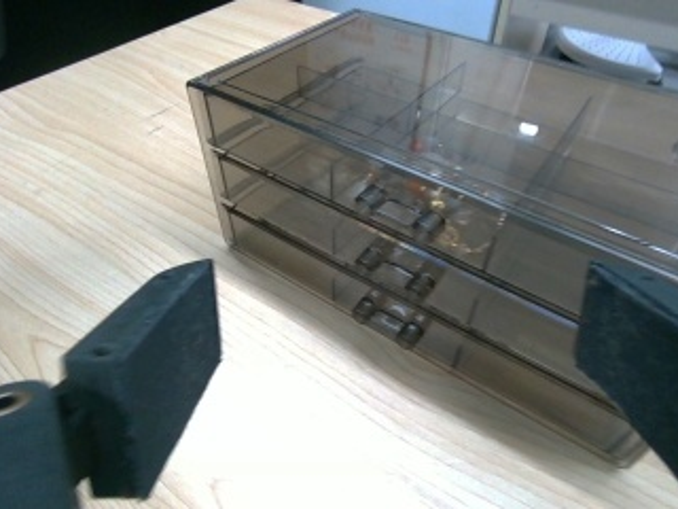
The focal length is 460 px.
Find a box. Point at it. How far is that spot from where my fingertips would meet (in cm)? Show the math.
Where the fingertips would meet: at (395, 281), depth ≈ 11.2 cm
Box: at (452, 217), depth ≈ 16.8 cm
Forward = object depth − fingertip depth = 16.8 − 11.2 = 5.6 cm
Right of the fingertips ≈ 2.5 cm
Down from the fingertips ≈ -2.0 cm
Total distance = √(forward² + right² + down²) = √(5.6² + 2.5² + (-2.0)²) = 6.5 cm
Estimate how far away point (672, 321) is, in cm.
7.5
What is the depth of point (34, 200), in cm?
31.1
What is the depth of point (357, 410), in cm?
21.1
